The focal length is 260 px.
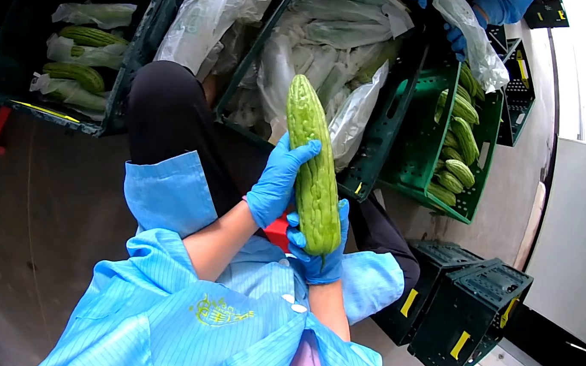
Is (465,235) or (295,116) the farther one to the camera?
(465,235)

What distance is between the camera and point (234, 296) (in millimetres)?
290

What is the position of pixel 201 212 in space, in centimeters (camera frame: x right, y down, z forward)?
(-11.8, 3.9, 32.8)

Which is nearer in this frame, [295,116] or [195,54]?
[295,116]

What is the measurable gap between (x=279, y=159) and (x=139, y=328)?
0.961 ft

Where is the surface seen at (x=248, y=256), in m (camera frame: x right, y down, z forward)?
(-0.068, 0.116, 0.404)

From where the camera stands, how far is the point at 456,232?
50.51 inches

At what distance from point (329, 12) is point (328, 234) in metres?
0.630

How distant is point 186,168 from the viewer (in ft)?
0.984

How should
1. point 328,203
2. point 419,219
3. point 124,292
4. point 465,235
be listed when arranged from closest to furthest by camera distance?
point 124,292 → point 328,203 → point 419,219 → point 465,235

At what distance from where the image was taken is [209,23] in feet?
1.810

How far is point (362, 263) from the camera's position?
1.801 ft

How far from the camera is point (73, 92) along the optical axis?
0.514m

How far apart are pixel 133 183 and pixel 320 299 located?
354 mm

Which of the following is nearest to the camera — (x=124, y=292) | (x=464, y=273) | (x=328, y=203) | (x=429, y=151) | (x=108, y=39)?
(x=124, y=292)

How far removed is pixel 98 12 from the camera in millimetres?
480

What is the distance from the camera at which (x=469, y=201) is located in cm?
90.2

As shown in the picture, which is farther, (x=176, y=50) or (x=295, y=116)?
(x=176, y=50)

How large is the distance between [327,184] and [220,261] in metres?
0.193

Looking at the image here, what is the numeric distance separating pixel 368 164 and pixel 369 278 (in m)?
0.279

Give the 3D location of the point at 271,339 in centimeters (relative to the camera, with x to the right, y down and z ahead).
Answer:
(-1.6, 15.1, 22.2)

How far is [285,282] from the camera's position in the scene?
37.4cm

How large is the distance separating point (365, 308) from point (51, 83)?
0.985 metres
